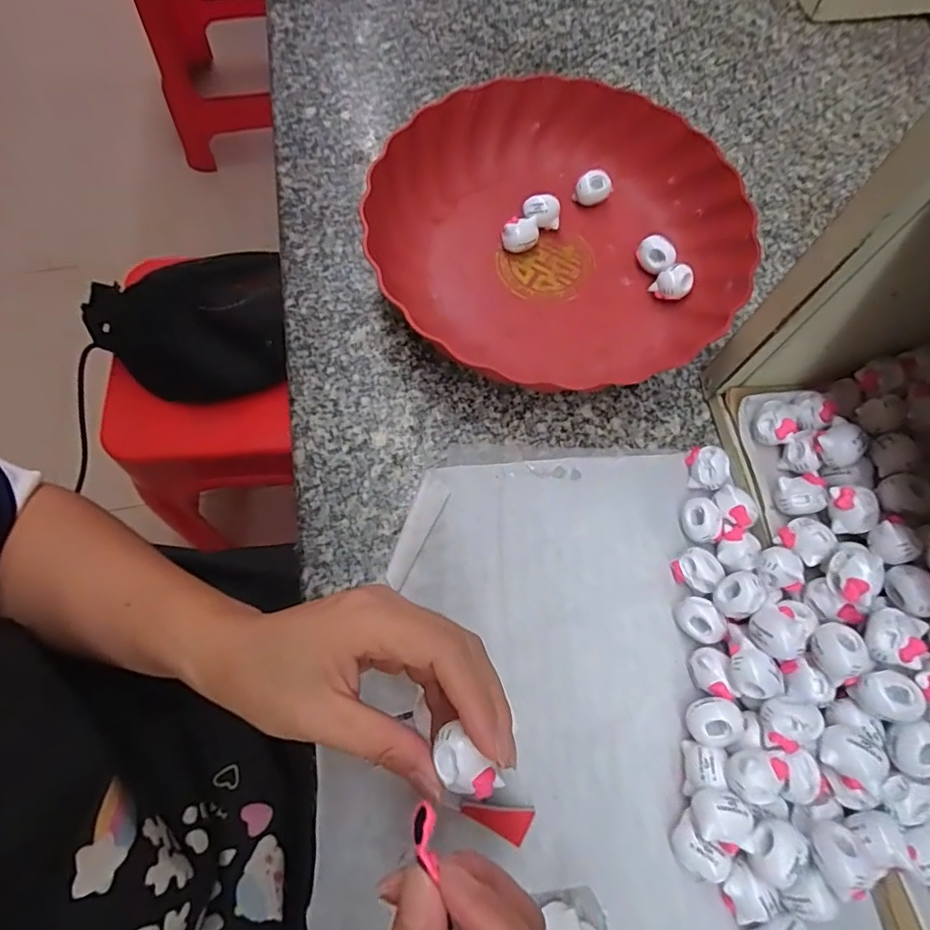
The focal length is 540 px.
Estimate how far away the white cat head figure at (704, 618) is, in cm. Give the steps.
Endpoints: (682, 599), (717, 643)
True size ≈ 3.0 cm
Apparent size = √((717 − 682)² + (643 − 599)²) = 56 px
Distance from the camera = focal length × true size / apparent size = 540 × 3.0 / 56 = 28.9 cm
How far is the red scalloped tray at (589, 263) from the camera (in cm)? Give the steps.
Endpoints: (363, 233), (758, 233)
True size ≈ 26.4 cm
Apparent size = 758 − 363 = 395 px
Distance from the camera = focal length × true size / apparent size = 540 × 26.4 / 395 = 36.1 cm
